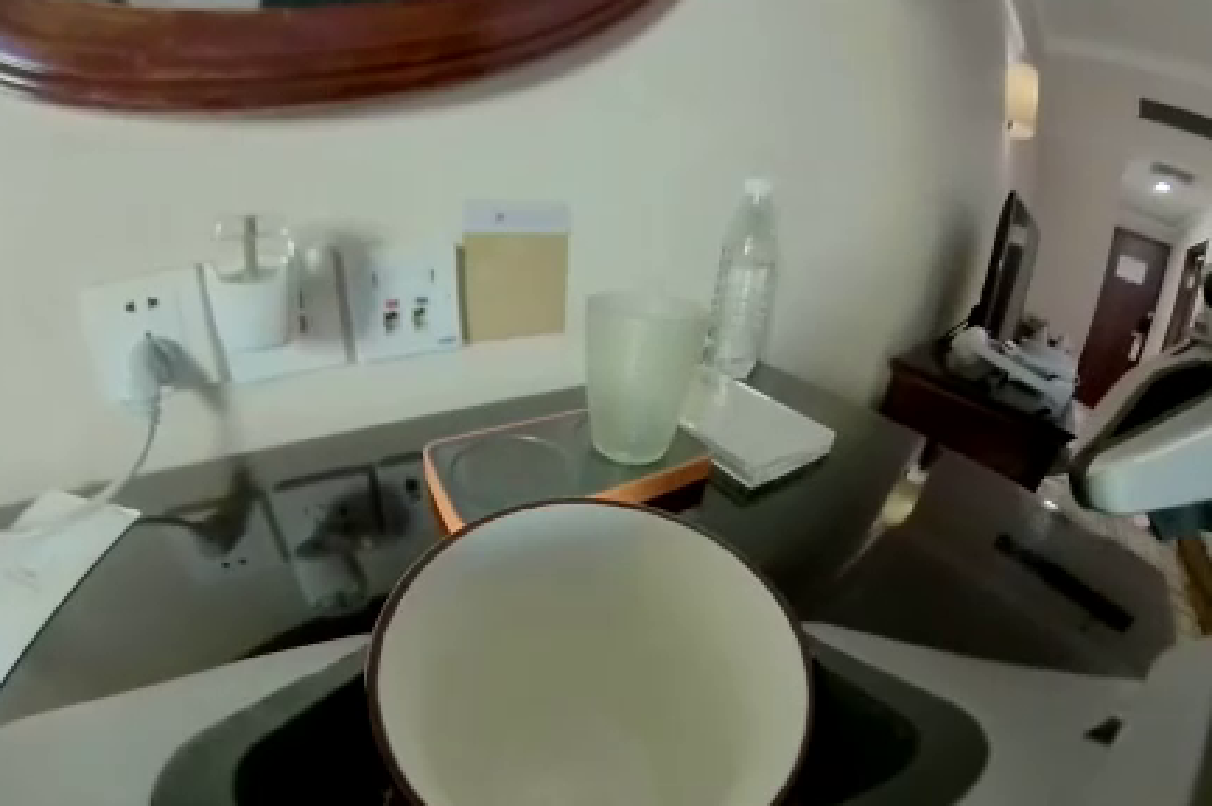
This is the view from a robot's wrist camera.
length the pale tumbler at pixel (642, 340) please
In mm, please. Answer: 119 millimetres
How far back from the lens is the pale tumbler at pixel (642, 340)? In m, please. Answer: 0.230 metres
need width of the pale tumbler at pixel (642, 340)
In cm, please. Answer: 6.0 centimetres
